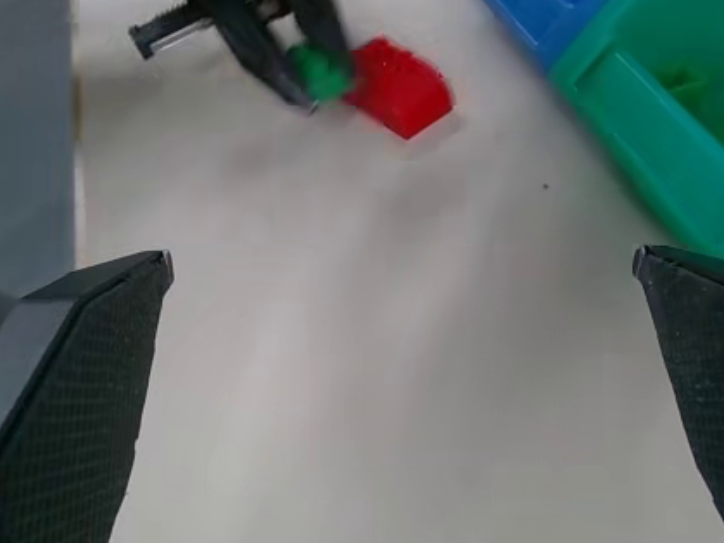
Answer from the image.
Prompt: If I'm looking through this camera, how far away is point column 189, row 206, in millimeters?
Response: 289 millimeters

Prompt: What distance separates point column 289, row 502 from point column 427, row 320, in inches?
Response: 3.0 inches

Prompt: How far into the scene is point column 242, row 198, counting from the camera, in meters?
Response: 0.290 meters

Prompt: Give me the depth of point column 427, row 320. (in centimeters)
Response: 24.1 centimeters

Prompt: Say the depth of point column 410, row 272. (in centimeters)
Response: 25.5 centimeters

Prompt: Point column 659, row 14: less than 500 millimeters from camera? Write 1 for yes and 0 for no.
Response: 1

